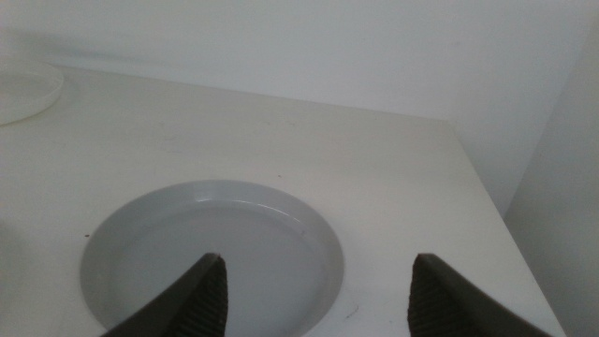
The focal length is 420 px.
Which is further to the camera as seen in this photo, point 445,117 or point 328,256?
point 445,117

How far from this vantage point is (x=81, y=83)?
1.884 ft

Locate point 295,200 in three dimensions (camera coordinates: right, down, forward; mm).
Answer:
(-4, 30, 384)

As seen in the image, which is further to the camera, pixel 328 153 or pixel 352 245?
pixel 328 153

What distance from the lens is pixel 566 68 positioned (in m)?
0.592

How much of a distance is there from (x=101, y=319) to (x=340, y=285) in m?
0.156

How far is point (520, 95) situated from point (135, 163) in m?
0.530

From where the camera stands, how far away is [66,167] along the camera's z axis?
41.0cm

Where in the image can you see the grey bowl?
(257, 257)

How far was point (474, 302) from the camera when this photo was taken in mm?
88

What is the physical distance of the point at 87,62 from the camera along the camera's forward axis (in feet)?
2.028

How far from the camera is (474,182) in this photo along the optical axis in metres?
0.495

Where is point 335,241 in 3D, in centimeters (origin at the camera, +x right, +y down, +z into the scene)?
(2.9, 6.1, 34.8)

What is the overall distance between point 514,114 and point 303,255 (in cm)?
45.0

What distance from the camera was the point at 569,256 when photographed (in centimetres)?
54.5

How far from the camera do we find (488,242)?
401mm

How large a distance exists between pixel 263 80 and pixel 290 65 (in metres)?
0.046

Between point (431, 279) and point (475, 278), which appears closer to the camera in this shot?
point (431, 279)
